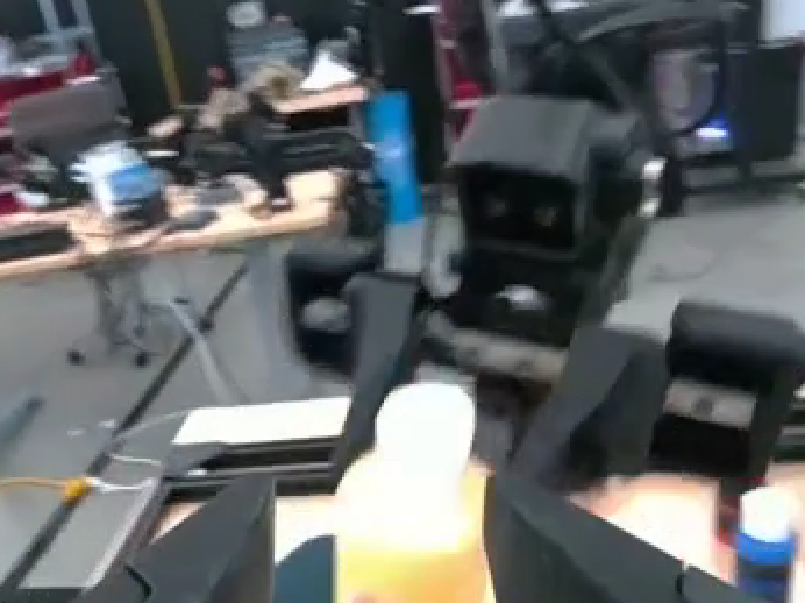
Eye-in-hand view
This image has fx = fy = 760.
**If I exchange the positions of the small blue bottle @ (771,506) and the yellow bottle @ (410,562), which way does the small blue bottle @ (771,506) travel in this photo, right or left?
A) left
B) right**
A) left

**Pulled directly away from the camera, would the small blue bottle @ (771,506) lead the way ahead of the yellow bottle @ (410,562)?
A) no
B) yes**
B) yes

**To approach the small blue bottle @ (771,506) from its side facing toward the gripper, should you come in from the left or right, in the camera's view?
A) left
B) right**
A) left

**Consider two claims. First: the yellow bottle @ (410,562) is farther from the lens than the small blue bottle @ (771,506). Second: the small blue bottle @ (771,506) is farther from the lens than the yellow bottle @ (410,562). Which one is correct, the first claim or the second claim?
A) the first claim
B) the second claim**
B) the second claim

